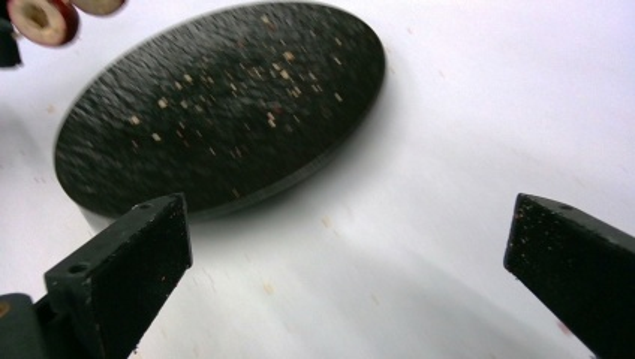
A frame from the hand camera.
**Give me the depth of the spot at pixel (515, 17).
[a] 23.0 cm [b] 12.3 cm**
a

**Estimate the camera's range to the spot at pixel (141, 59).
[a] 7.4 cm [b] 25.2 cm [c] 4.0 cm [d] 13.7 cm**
b

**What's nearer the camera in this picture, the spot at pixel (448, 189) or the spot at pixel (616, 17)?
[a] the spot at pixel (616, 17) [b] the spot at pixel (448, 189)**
b

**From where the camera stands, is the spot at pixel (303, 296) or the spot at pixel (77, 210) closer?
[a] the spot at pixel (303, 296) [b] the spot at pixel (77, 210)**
a

